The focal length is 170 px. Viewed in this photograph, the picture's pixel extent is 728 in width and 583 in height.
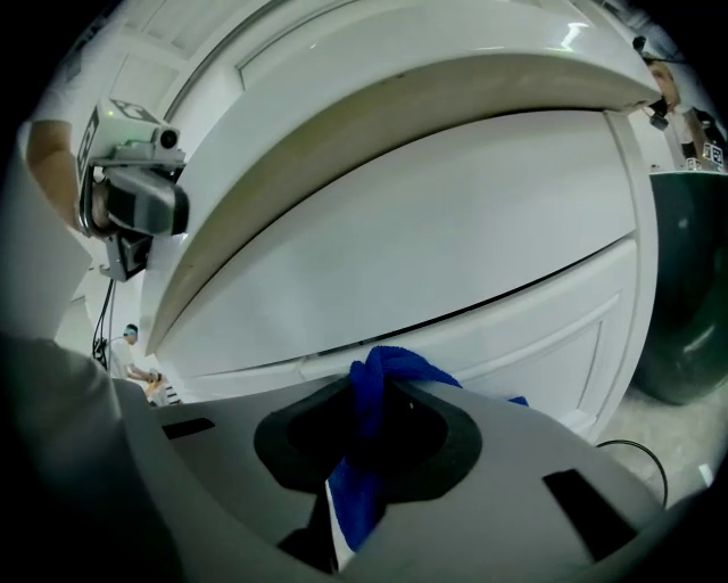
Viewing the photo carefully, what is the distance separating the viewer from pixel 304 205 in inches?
3.45

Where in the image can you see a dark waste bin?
(688, 286)

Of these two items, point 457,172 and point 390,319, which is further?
point 390,319

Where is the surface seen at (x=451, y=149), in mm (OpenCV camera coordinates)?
(40, -67, 65)

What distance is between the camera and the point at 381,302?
0.09 meters

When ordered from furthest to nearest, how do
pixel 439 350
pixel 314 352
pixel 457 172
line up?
pixel 314 352 > pixel 439 350 > pixel 457 172

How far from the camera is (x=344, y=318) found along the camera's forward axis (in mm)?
102

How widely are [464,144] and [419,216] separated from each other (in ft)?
0.15

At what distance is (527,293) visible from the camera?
0.246 ft

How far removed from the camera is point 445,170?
2.69 inches

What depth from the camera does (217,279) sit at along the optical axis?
0.12m

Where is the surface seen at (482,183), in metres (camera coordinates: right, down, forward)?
(0.055, -0.051, 0.066)

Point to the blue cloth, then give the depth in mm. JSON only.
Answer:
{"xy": [387, 370], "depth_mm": 97}

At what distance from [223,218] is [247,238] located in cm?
3.4

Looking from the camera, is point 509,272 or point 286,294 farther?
point 286,294

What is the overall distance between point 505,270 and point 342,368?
4.44 inches

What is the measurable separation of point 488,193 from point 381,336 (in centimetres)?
9.7

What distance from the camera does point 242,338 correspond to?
13.2 centimetres

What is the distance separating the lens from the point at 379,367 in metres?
0.10
